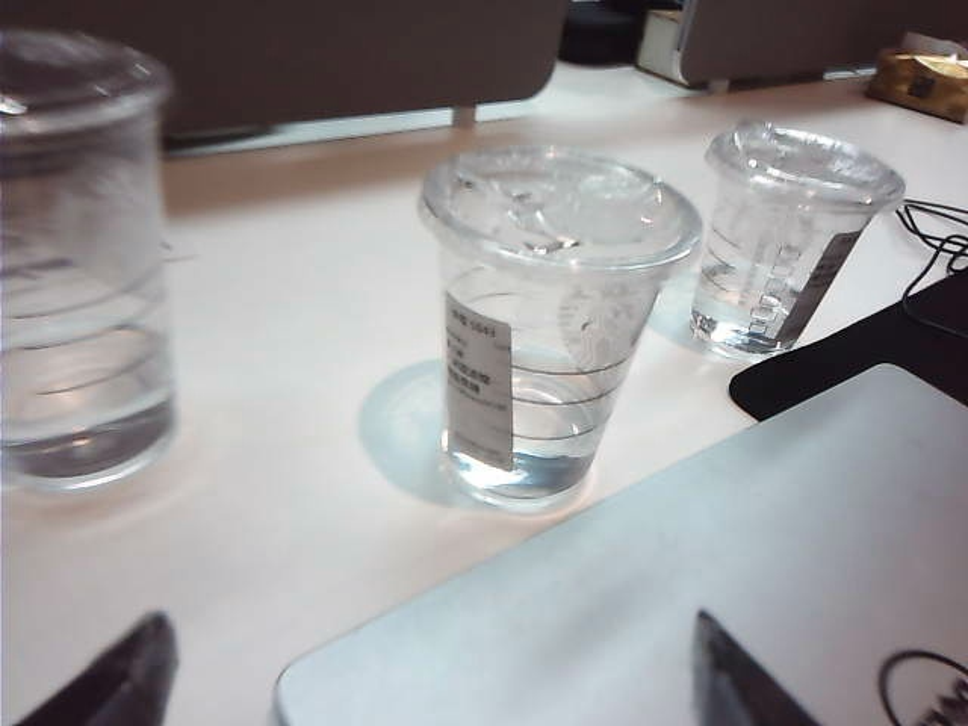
1. Tallying items from right to left across the image, does the coffee cup get tallied before the laptop?
no
2. Would cropping away the left half of this picture keep the laptop in view?
yes
3. If the photo is cropped starting at the upper edge, would the laptop be removed before the coffee cup?
no
